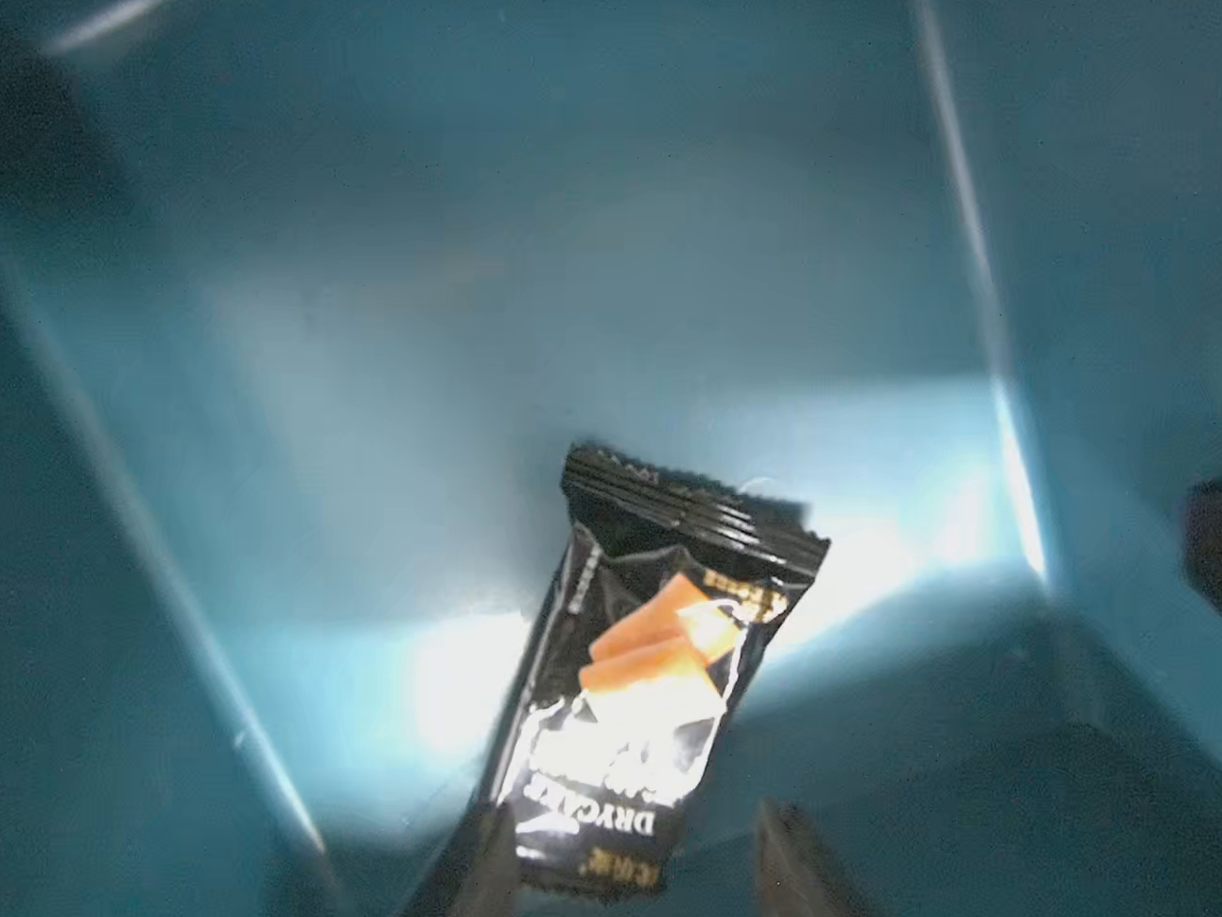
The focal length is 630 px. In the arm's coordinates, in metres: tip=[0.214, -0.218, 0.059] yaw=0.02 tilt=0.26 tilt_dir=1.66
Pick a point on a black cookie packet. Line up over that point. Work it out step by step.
Black cookie packet: at (687, 571)
Going straight down, the gripper lands at: (616, 667)
Gap right in the image ≈ 0.014 m
Gap up in the image ≈ 0.020 m
Image right, in the arm's axes = (cos(yaw), sin(yaw)) = (cos(0.02), sin(0.02)) = (1.000, 0.020)
Image up, in the arm's axes = (-sin(yaw), cos(yaw)) = (-0.020, 1.000)
Move = gap right * image right + gap up * image up = 0.014 * (1.000, 0.020) + 0.020 * (-0.020, 1.000) = (0.014, 0.020) m
New position = tip + move = (0.214, -0.218) + (0.014, 0.020) = (0.228, -0.198) m
Distance to move = sqrt(0.014^2 + 0.020^2) = 0.024 m
Lined up to begin with (within 0.02 m)? 0.024 >= 0.02, so no
